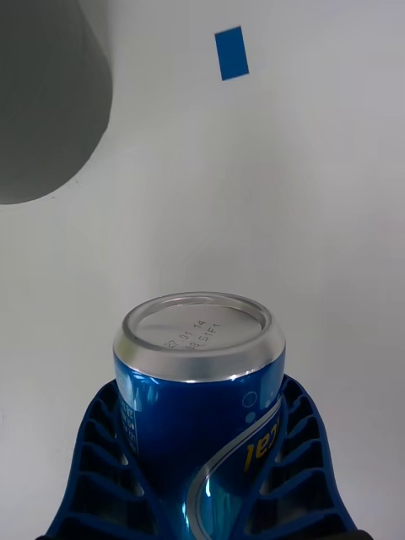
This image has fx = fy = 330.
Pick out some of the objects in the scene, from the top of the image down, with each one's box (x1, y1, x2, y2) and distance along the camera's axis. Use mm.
- gray cylinder: [0, 0, 112, 204], 184 mm
- blue rectangular card: [215, 26, 249, 80], 228 mm

